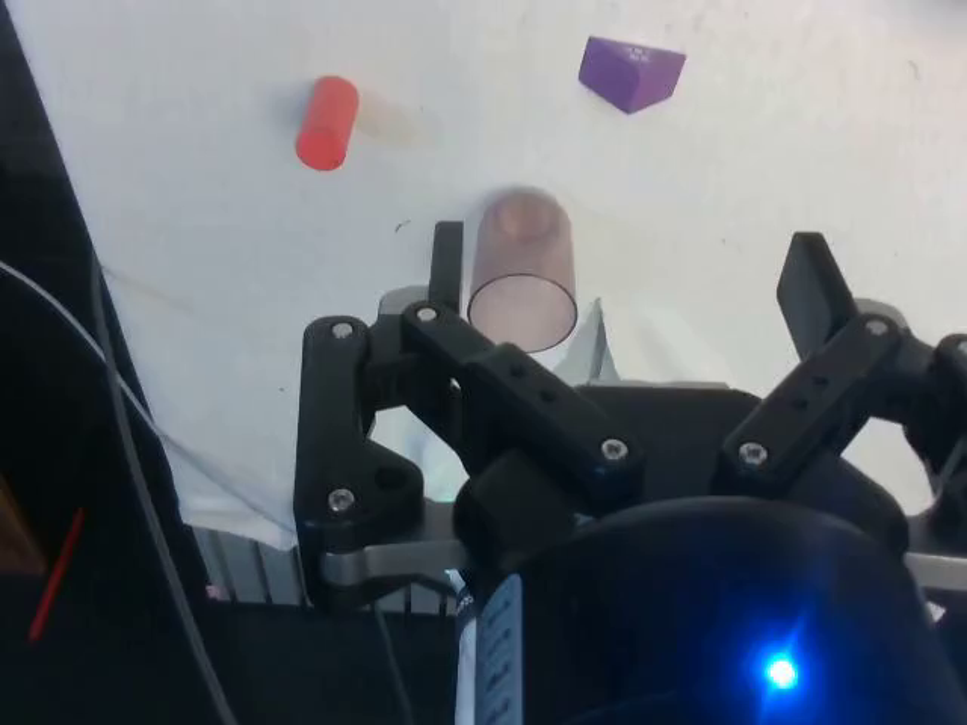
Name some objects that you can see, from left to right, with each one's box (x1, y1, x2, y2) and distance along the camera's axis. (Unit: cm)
- red stick: [29, 508, 85, 643]; 114.8 cm
- red cylinder: [296, 76, 358, 171]; 52.4 cm
- transparent plastic cup: [467, 189, 577, 352]; 55.3 cm
- purple block: [579, 36, 686, 113]; 52.0 cm

